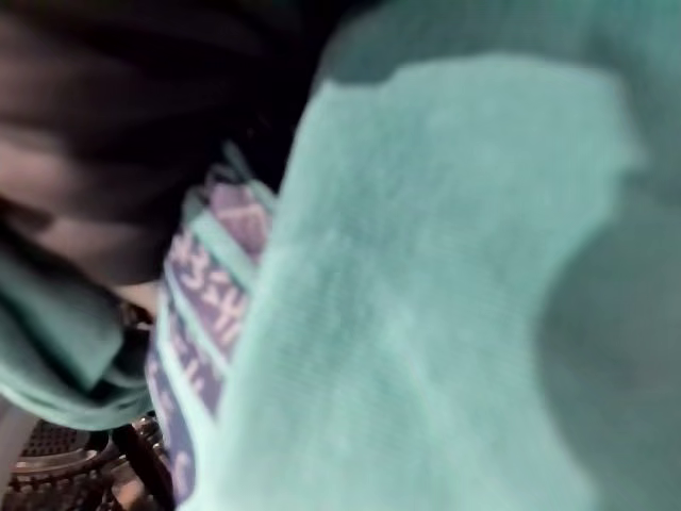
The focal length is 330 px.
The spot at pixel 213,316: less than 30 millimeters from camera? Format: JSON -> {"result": false}
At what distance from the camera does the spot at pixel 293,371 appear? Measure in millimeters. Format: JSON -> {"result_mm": 67}
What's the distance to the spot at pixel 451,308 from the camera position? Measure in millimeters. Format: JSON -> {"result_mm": 62}
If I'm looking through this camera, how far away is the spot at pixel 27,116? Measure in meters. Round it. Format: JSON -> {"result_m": 0.06}
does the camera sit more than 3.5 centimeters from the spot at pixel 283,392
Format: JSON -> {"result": true}
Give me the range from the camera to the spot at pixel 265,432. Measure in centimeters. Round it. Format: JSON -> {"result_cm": 6}
